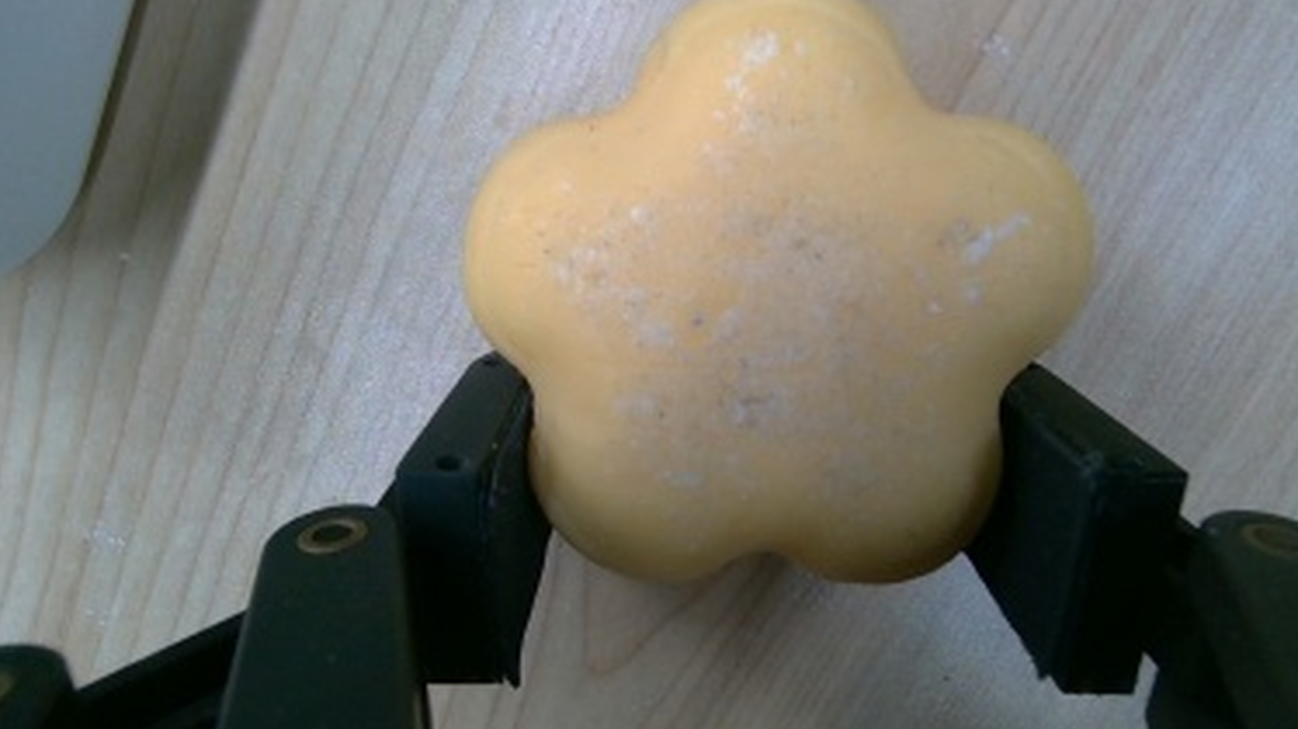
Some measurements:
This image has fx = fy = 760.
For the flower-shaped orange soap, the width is 2.1 inches.
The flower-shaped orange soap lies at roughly 2.4 inches from the camera.
